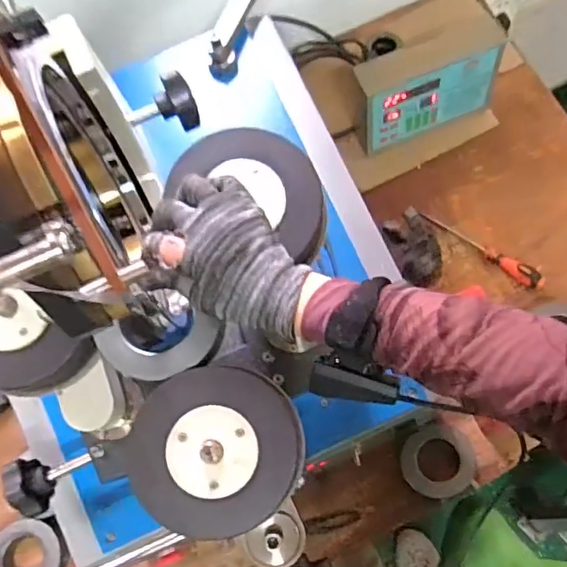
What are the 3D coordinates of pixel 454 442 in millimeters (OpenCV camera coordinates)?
(244, 226, 758)

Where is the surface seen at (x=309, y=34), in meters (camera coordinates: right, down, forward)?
(0.049, -0.444, 1.063)

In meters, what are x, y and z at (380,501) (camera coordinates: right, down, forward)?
(0.141, 0.316, 0.771)

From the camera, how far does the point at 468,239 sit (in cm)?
90.9

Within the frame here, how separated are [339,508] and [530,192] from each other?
0.58 meters

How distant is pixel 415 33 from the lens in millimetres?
1033

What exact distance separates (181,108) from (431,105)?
0.46 metres

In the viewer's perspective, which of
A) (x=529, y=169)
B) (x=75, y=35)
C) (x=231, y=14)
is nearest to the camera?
(x=75, y=35)

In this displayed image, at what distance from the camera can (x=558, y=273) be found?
89.9 cm

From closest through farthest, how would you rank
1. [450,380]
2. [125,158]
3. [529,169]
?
[450,380], [125,158], [529,169]

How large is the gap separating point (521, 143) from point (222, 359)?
70.1 cm

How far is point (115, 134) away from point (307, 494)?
527 millimetres

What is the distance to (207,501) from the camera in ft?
1.38

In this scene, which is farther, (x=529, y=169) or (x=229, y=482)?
(x=529, y=169)

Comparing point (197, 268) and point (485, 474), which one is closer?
point (197, 268)

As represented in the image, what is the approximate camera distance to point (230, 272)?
0.41m

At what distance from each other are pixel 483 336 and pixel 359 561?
1151 millimetres

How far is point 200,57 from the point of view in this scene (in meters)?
0.77

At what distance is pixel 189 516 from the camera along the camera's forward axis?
16.53 inches

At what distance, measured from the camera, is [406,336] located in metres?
0.38

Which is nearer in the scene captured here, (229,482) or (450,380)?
(450,380)

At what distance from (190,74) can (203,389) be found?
1.601 feet

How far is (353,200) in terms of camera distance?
28.10 inches
